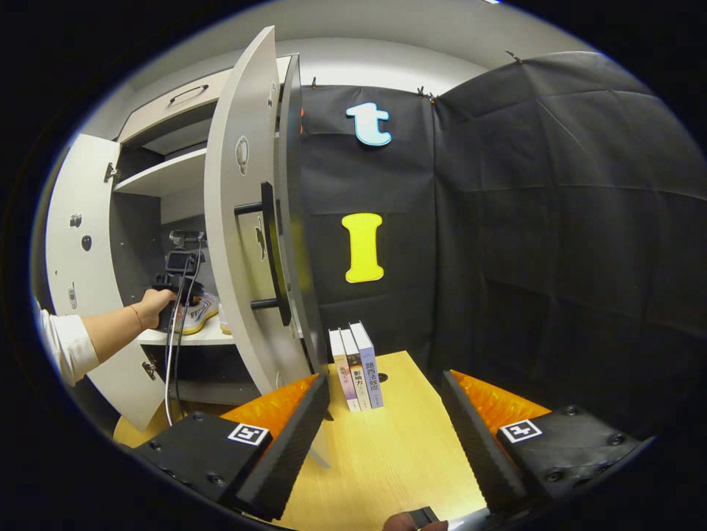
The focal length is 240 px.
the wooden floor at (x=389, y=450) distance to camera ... 390 mm
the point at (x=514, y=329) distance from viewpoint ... 679 mm
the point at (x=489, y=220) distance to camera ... 758 mm
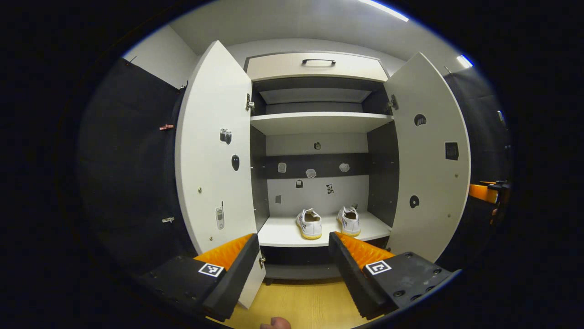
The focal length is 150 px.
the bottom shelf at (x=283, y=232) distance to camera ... 467 mm
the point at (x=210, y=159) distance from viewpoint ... 224 mm
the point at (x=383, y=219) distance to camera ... 453 mm
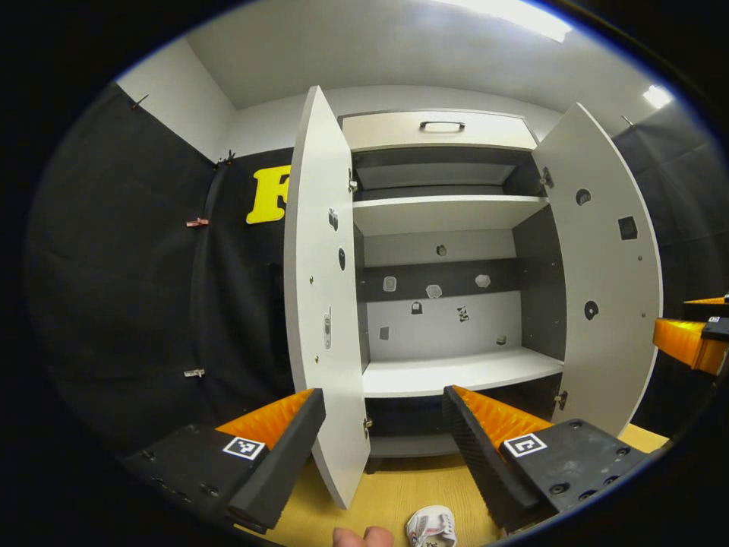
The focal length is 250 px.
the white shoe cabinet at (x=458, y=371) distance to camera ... 511 mm
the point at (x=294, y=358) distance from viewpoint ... 220 mm
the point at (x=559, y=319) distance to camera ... 424 mm
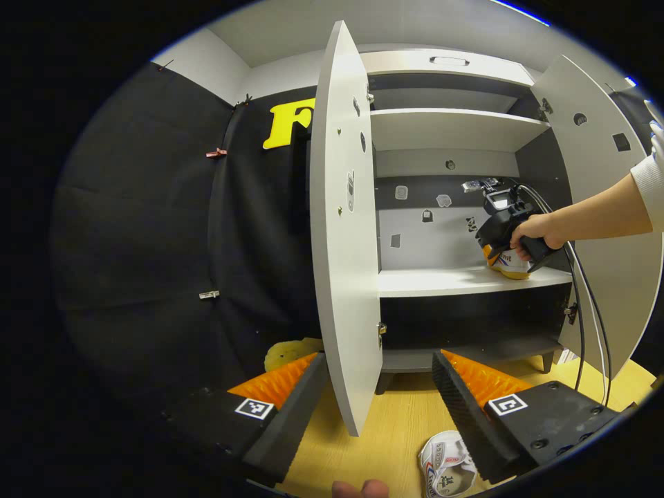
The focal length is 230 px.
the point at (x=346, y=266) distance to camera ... 226 mm
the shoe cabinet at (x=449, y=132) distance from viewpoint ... 457 mm
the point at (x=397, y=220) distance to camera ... 658 mm
